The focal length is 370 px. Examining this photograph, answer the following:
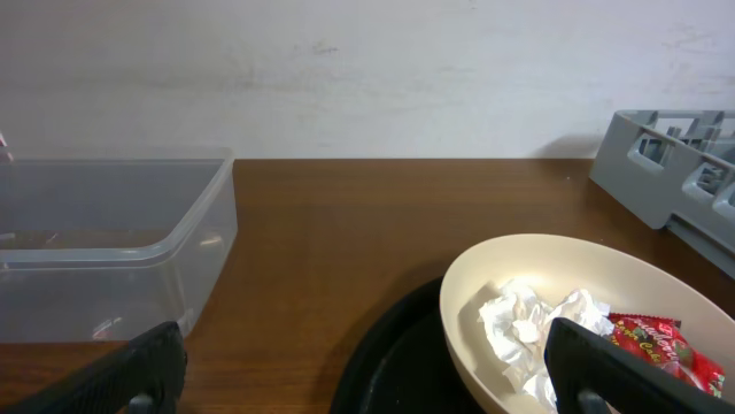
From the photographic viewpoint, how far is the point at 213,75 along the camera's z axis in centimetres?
54.7

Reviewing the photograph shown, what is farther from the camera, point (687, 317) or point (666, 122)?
point (666, 122)

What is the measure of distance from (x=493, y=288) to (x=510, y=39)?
1.282 feet

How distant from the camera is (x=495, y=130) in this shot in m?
0.610

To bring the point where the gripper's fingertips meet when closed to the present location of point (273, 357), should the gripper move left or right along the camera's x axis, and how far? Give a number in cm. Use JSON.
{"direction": "left", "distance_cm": 7.3}

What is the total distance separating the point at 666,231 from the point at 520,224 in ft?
0.578

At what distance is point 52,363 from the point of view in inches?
11.01

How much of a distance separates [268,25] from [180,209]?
28.2 cm

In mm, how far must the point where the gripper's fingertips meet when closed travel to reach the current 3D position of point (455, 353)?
161

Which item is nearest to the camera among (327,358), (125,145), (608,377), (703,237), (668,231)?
(608,377)

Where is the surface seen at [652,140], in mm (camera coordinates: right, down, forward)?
(363, -86, 471)

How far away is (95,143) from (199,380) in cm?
50.4

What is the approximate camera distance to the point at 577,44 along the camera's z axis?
21.52 inches

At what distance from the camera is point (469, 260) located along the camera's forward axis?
0.313 metres

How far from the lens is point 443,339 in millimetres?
300

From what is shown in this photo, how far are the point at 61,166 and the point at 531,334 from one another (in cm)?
47.8

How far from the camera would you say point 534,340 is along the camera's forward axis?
0.264 metres

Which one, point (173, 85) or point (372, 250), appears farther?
point (173, 85)

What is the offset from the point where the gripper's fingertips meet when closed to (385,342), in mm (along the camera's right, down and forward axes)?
(14, 70, 194)

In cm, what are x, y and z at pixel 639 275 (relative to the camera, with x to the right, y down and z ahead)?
(22.9, 5.7, 31.3)

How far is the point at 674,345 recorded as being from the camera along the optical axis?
261mm

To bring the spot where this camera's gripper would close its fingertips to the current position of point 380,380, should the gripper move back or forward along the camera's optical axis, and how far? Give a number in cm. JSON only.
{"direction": "forward", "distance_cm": 17.4}

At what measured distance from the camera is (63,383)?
0.064 meters

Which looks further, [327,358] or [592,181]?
[592,181]

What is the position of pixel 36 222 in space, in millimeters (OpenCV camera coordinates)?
(-381, 16, 423)

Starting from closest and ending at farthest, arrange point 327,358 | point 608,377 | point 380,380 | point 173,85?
point 608,377, point 380,380, point 327,358, point 173,85

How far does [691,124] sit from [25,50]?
97.3 cm
